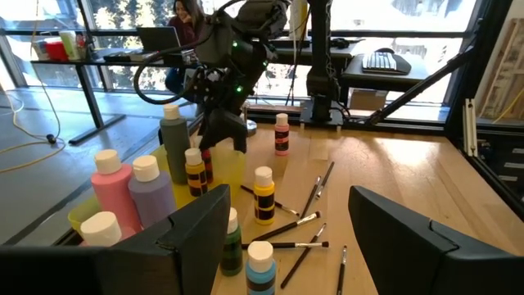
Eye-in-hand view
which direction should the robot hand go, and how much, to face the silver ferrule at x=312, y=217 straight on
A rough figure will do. Right by 7 centimetres, down by 21 centimetres
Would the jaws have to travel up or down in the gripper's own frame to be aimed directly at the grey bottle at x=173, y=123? Down
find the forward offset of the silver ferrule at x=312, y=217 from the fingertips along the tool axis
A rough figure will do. 30 centimetres
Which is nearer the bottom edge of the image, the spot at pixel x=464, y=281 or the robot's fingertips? The spot at pixel x=464, y=281
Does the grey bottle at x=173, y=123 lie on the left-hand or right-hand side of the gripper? Left
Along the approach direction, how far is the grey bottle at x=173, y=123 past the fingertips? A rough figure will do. 38 centimetres
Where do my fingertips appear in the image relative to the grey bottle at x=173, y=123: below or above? Below
